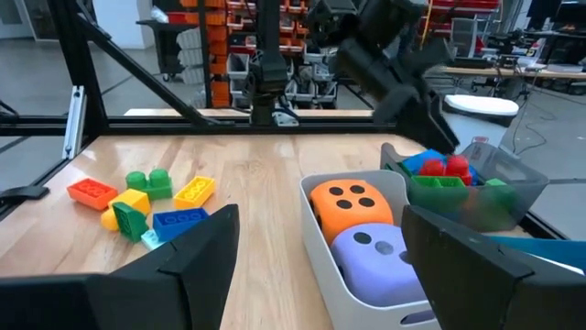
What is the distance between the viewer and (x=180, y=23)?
3383 millimetres

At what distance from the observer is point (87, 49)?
0.570 meters

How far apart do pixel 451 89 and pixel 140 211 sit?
17.214ft

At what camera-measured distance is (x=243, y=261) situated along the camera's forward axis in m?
0.350

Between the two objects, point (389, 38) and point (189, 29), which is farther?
point (189, 29)

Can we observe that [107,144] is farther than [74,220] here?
Yes

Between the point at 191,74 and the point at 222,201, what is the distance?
2.605 meters

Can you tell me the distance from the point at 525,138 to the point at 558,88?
1.710m

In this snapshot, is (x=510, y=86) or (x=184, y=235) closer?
(x=184, y=235)

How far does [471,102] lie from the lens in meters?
1.968

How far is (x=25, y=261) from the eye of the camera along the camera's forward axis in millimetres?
333

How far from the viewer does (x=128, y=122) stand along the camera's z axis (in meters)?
0.677

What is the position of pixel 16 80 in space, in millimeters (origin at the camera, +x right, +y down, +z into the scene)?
(-3328, -1031, 3493)

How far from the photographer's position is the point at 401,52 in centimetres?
39.4

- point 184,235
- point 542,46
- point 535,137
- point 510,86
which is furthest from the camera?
point 542,46

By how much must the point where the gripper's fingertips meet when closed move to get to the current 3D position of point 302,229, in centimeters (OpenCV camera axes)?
(-0.1, 6.2, 27.1)

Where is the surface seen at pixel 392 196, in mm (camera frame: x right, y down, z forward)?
(127, 39, 386)

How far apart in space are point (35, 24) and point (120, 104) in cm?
345.1

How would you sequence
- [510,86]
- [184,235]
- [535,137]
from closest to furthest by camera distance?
[184,235] → [510,86] → [535,137]

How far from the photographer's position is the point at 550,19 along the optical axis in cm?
461.0

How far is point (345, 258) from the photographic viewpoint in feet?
0.840

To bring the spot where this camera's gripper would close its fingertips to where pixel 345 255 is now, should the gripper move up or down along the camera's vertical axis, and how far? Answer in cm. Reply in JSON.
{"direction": "down", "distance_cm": 5.9}

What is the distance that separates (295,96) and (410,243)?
7.474ft

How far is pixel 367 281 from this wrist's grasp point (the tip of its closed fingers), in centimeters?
15.0

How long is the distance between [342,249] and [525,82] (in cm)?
292.2

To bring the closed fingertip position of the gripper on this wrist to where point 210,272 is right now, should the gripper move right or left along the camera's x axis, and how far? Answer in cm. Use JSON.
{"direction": "left", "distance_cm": 3.3}

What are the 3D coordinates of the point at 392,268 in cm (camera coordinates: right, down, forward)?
(8.0, 8.3, 24.1)
